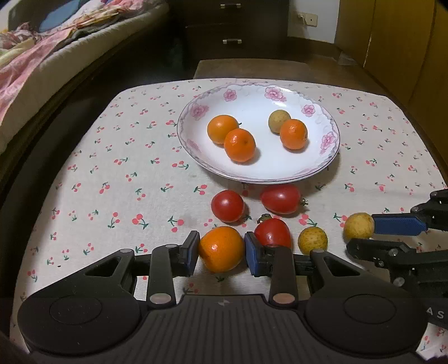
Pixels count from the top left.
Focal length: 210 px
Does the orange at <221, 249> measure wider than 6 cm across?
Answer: No
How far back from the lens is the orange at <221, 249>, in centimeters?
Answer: The orange at <221, 249> sits about 13.3 cm away.
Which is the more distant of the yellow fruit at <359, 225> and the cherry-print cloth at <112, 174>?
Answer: The cherry-print cloth is more distant.
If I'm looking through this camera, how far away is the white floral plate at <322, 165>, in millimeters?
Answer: The white floral plate at <322, 165> sits about 177 mm away.
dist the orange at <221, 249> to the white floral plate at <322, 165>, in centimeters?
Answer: ~11.9 cm
